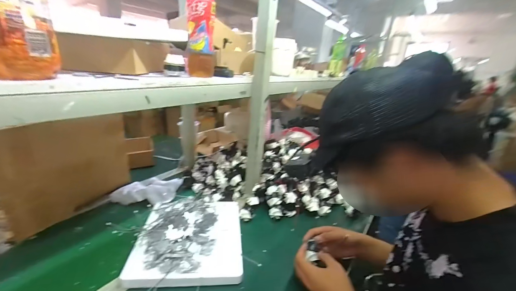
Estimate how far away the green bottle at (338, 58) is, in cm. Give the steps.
Edges: (341, 34), (334, 77)
Actual size ~ 24.4 cm
Size in the image = sqrt((341 - 334)**2 + (77 - 34)**2) = 44 px
Focal length ~ 240 px
Distance = focal length * actual size / size in the image = 240 * 24.4 / 44 = 133.1 cm
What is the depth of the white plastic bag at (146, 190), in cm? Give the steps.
Edges: (110, 194), (176, 193)
Actual size ~ 22.5 cm
Size in the image = sqrt((176 - 110)**2 + (194 - 193)**2) = 66 px
Distance = focal length * actual size / size in the image = 240 * 22.5 / 66 = 81.8 cm
